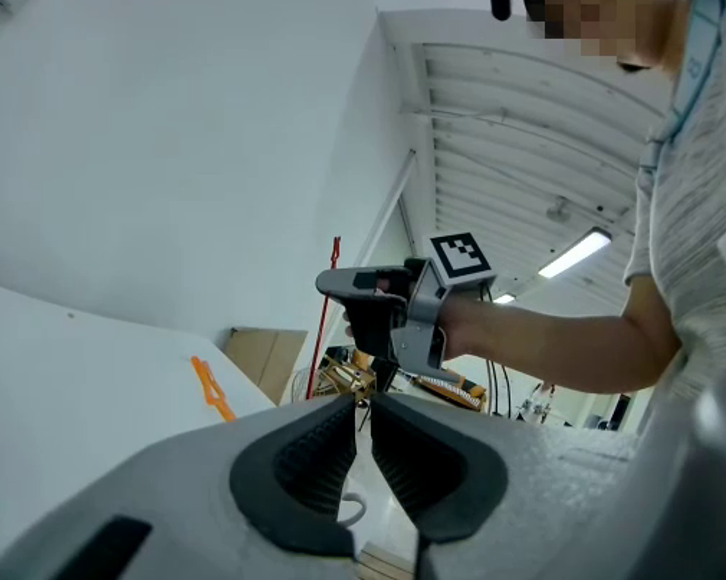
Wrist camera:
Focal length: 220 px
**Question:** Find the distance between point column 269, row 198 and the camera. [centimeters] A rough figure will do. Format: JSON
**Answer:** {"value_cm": 74}

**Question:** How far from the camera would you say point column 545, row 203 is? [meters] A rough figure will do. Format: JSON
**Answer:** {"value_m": 1.66}

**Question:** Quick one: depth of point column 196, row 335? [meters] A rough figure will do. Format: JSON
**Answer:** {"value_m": 0.50}

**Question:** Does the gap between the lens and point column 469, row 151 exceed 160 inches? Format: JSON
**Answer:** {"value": false}

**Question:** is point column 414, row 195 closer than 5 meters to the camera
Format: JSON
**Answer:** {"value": true}

